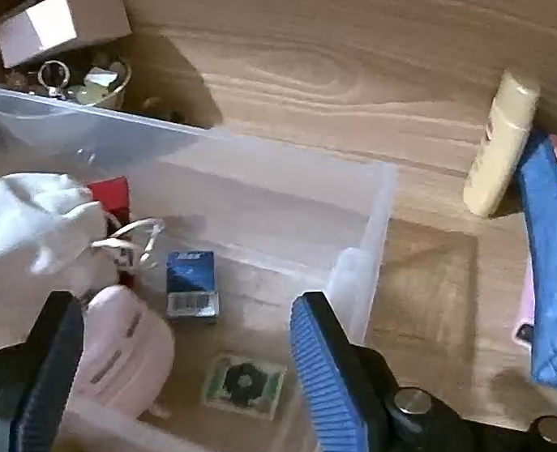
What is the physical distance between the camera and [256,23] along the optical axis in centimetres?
33.3

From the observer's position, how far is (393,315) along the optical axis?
10.87 inches

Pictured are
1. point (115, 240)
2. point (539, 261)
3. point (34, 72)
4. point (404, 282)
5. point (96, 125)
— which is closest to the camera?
point (115, 240)

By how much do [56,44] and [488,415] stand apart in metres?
0.34

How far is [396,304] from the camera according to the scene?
282 millimetres

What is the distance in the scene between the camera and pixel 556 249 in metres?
0.24

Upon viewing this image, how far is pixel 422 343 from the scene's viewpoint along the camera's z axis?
26.3 centimetres

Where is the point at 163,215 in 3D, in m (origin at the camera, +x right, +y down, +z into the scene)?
(-0.072, -0.006, 0.309)

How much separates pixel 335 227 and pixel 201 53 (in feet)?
0.58

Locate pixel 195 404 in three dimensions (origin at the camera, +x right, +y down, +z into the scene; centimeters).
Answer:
(-3.6, 8.5, 22.5)

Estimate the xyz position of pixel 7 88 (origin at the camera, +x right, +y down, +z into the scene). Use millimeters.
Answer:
(-187, -95, 303)

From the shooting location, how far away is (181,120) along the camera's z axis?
1.247ft

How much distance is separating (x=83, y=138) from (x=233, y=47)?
134mm

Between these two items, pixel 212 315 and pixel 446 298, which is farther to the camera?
pixel 446 298

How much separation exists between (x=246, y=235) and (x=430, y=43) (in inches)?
7.07

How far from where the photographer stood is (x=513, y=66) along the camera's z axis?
30.9 centimetres

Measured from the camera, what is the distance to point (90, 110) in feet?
0.87

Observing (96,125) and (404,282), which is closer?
(96,125)

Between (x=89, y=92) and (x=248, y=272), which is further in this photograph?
(x=89, y=92)

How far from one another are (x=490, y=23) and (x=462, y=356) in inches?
8.22

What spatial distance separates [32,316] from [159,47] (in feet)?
0.81

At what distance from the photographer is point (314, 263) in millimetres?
293

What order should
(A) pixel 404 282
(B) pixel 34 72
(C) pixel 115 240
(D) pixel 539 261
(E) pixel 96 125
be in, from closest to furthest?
(C) pixel 115 240
(D) pixel 539 261
(E) pixel 96 125
(A) pixel 404 282
(B) pixel 34 72
